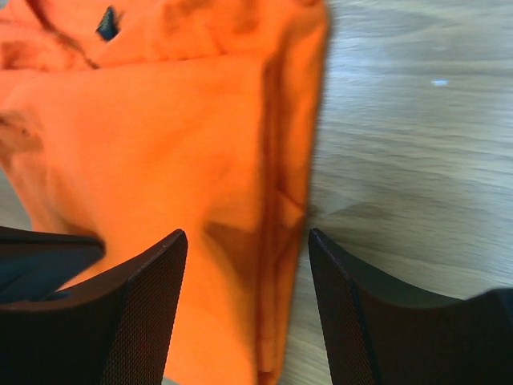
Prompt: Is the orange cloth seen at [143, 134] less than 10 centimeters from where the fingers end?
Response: Yes

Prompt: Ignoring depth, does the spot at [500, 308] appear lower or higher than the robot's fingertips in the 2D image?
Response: Lower

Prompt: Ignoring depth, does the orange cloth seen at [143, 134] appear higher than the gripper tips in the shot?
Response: Yes

